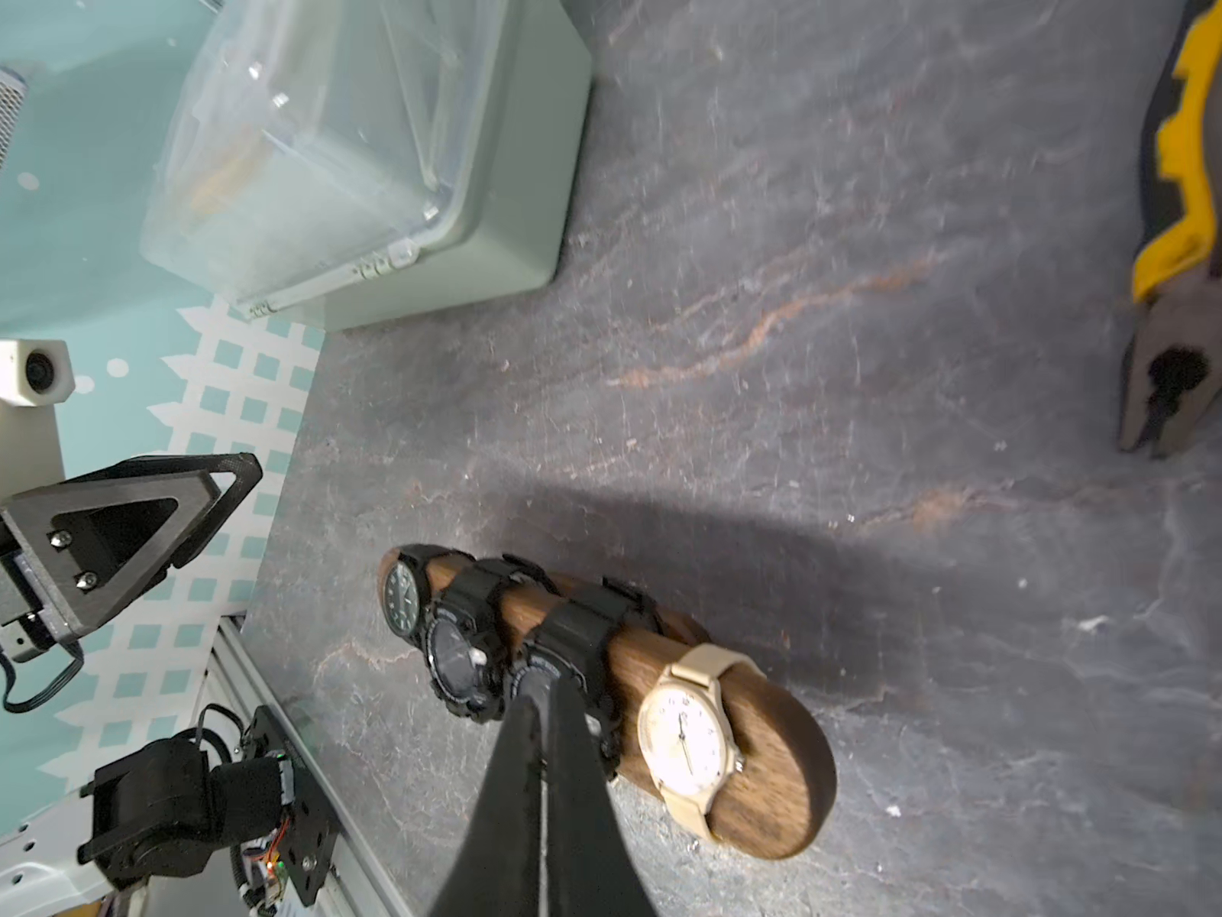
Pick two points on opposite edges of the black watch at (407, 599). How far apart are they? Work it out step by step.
Real span ≈ 5.3 cm
Edges: (394, 634), (429, 545)
Span in pixels = √((429 - 394)² + (634 - 545)²) = 96 px
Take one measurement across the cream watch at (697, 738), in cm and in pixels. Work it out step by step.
Real span ≈ 3.3 cm
Edges: (638, 728), (736, 746)
Span in pixels = √((736 - 638)² + (746 - 728)²) = 100 px
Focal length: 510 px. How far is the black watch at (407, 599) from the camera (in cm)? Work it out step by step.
Depth = focal length · real span / span in pixels = 510 · 5.3 / 96 = 28.2 cm
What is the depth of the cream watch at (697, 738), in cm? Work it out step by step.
Depth = focal length · real span / span in pixels = 510 · 3.3 / 100 = 16.8 cm
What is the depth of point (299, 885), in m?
0.445
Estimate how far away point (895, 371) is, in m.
0.233
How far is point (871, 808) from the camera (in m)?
0.206
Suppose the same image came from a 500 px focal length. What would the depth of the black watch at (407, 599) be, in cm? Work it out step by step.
Depth = focal length · real span / span in pixels = 500 · 5.3 / 96 = 27.6 cm
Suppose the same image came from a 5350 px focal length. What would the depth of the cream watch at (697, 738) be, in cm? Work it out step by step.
Depth = focal length · real span / span in pixels = 5350 · 3.3 / 100 = 176.6 cm
